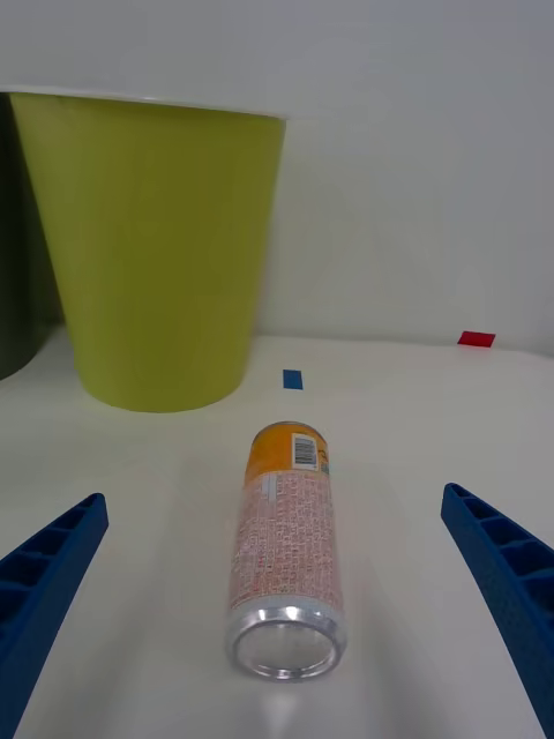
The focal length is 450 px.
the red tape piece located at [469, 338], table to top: 0.6 inches
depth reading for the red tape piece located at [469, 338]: 22.2 inches
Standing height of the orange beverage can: 2.1 inches
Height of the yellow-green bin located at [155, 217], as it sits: 8.7 inches
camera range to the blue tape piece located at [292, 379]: 17.8 inches
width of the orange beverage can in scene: 1.9 inches
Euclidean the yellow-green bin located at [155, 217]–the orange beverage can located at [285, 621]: 9.7 inches
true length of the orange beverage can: 5.4 inches
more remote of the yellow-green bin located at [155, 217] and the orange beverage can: The yellow-green bin
